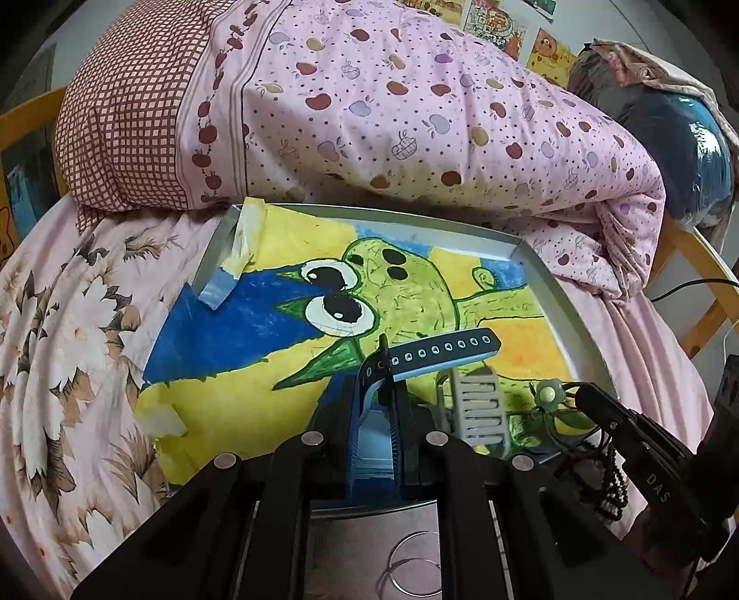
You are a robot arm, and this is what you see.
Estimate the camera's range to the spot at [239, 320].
~19.4cm.
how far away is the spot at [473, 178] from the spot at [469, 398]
~20.3cm.
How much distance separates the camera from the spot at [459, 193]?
~25.8cm.
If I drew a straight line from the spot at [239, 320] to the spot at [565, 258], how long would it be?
~42.7cm.
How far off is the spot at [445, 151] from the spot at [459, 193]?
~5.2cm.
